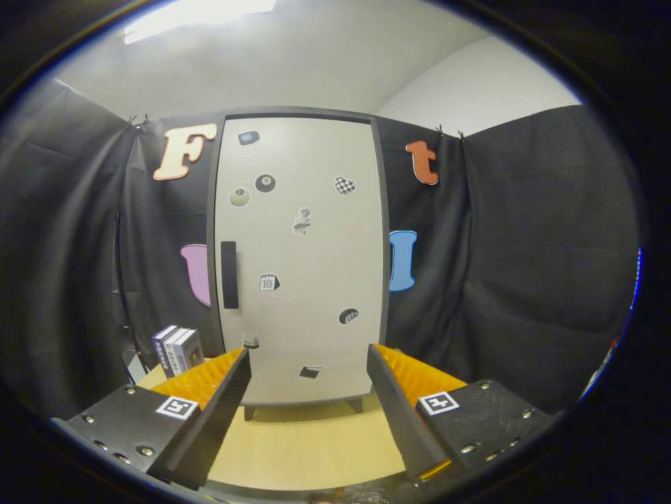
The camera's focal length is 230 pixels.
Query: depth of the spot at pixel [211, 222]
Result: Approx. 39.5 cm.
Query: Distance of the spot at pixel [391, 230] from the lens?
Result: Approx. 100.0 cm.
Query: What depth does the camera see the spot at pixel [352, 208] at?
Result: Approx. 45.8 cm.
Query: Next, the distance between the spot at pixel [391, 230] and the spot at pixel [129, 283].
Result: Approx. 117.5 cm.
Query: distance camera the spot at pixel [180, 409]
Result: Approx. 5.2 cm.
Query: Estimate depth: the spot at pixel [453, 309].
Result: Approx. 111.2 cm.
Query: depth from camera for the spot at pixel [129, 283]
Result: Approx. 65.7 cm.
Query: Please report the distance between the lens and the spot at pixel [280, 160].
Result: Approx. 42.6 cm.
